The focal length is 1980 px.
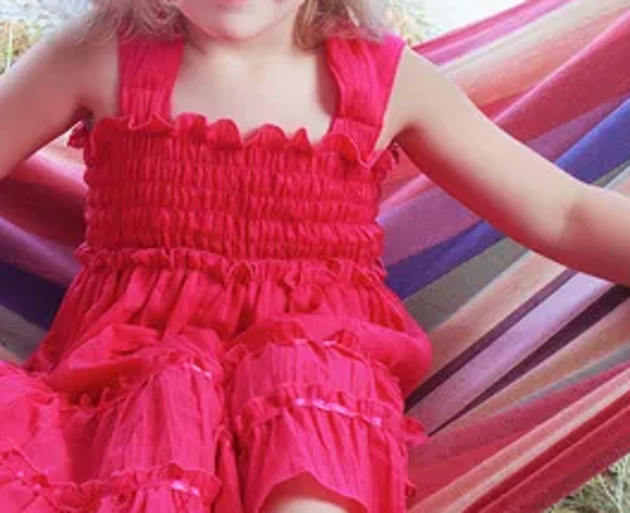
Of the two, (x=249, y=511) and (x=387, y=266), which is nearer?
(x=249, y=511)

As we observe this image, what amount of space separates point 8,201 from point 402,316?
0.42 metres

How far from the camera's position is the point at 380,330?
1.65 m

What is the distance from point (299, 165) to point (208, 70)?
0.37 feet

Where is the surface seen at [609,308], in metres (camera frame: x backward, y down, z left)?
(-1.66, 0.04, -0.24)

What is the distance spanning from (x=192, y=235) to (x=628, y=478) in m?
0.87

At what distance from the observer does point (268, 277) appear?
1658mm

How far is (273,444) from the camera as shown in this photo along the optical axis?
1430 millimetres

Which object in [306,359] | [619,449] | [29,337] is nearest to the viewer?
[619,449]

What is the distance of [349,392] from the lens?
150cm

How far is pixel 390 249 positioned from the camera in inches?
73.5

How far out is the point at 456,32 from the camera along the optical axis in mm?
2113

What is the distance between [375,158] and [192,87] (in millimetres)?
171

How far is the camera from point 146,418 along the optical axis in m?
1.46

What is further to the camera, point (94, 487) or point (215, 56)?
point (215, 56)

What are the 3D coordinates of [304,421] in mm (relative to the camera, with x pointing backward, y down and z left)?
(-1451, 121, 8)

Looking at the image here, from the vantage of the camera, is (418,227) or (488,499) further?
(418,227)

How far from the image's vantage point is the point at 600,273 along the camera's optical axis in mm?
1672

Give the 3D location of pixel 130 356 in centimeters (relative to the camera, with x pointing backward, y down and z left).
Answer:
(-156, 8, 15)

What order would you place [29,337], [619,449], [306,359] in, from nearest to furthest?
[619,449], [306,359], [29,337]

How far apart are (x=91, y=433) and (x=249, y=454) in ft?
0.46

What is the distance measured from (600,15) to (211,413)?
2.47ft

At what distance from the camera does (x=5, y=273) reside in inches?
72.7
